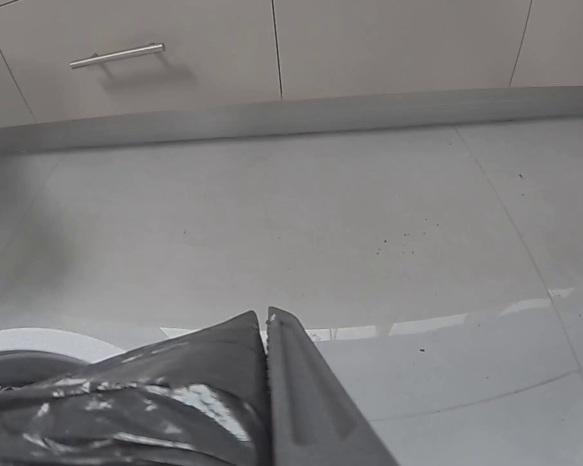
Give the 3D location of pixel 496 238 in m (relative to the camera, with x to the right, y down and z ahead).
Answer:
(0.286, 0.020, 0.442)

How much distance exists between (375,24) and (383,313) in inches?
14.33

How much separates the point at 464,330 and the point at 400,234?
0.491 feet

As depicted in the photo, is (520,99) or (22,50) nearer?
(22,50)

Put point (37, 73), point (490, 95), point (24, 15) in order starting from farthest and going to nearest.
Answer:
1. point (490, 95)
2. point (37, 73)
3. point (24, 15)

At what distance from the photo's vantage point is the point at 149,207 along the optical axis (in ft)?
1.67

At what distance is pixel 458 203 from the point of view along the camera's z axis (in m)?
0.48

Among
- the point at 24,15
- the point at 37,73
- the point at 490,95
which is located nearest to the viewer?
the point at 24,15

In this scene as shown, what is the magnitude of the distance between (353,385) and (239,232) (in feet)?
0.81

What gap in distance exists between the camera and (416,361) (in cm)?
36.1

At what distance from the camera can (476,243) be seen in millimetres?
441

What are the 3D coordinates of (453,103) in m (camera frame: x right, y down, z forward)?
(0.296, -0.216, 0.539)

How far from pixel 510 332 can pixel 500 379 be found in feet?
0.19

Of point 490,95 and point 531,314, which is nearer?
point 531,314

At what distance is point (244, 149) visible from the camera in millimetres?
585

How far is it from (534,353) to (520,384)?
4.2 centimetres

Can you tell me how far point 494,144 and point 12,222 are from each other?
2.918ft

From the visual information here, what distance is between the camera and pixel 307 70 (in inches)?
17.07

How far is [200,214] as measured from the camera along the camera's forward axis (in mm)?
498

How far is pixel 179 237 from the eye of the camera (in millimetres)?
473

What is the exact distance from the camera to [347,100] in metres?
0.53

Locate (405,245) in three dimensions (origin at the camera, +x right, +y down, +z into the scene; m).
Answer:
(0.153, 0.021, 0.449)
